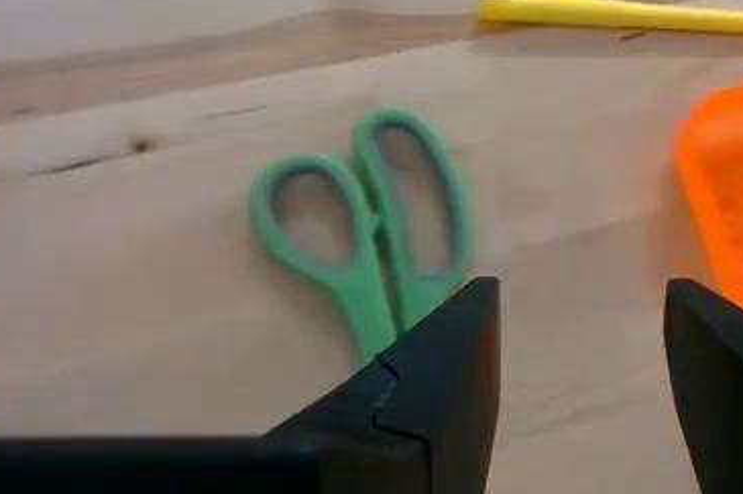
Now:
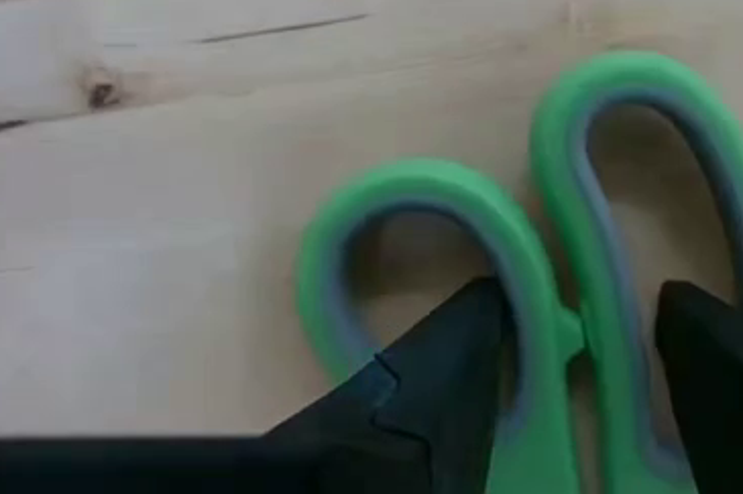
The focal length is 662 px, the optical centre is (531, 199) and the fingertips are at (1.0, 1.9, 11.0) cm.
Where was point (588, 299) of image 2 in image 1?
[381, 207]
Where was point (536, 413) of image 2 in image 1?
[363, 257]
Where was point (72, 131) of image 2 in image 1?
[125, 162]
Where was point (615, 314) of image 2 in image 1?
[392, 213]
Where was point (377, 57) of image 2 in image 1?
[273, 121]
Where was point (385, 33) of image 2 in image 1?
[278, 112]
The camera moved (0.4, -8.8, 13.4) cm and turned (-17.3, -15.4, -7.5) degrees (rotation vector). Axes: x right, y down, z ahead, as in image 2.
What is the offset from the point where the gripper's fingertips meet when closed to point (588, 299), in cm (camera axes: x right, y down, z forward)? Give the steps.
Match in image 1: (381, 207)
Lens distortion: small
Corrected for the turn = (381, 207) rotated by (17.3, 15.4, 7.5) degrees = (573, -5)
Parallax in y = -5 - 299 = -304 px
Pixels from centre = -5 - 199 = -204 px
Depth = (focal length * move down - pixels from centre * move ahead) / parallax = (662 * (-8.8) - (-204) * 13.4) / (-304) = (-5825.6 - (-2733.6)) / (-304) = -3092 / (-304) = 10.2 cm
Right of the camera = (x - centre x) * depth / focal length = (588 - 531) * 10.2 / 662 = 0.9 cm
Down from the camera = (y - centre y) * depth / focal length = (299 - 199) * 10.2 / 662 = 1.5 cm
From the fingertips = (right, down, depth) - fingertips = (0.9, 1.5, 10.2) - (1.0, 1.9, 11.0) = (-0.1, -0.4, -0.8) cm
If I closed now, would that point be between the fingertips? yes
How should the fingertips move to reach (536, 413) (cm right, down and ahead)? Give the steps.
Match in image 1: (363, 257)
Lens distortion: small
Corrected for the turn = (363, 257) rotated by (17.3, 15.4, 7.5) degrees = (551, 45)
Parallax in y = 45 - 413 = -368 px
Pixels from centre = 45 - 199 = -154 px
Depth = (focal length * move down - pixels from centre * move ahead) / parallax = (662 * (-8.8) - (-154) * 13.4) / (-368) = (-5825.6 - (-2063.6)) / (-368) = -3762 / (-368) = 10.2 cm
Right of the camera = (x - centre x) * depth / focal length = (536 - 531) * 10.2 / 662 = 0.1 cm
Down from the camera = (y - centre y) * depth / focal length = (413 - 199) * 10.2 / 662 = 3.3 cm
From the fingertips = (right, down, depth) - fingertips = (0.1, 3.3, 10.2) - (1.0, 1.9, 11.0) = (-0.9, 1.4, -0.8) cm
If I closed now, would that point be between the fingertips? maybe
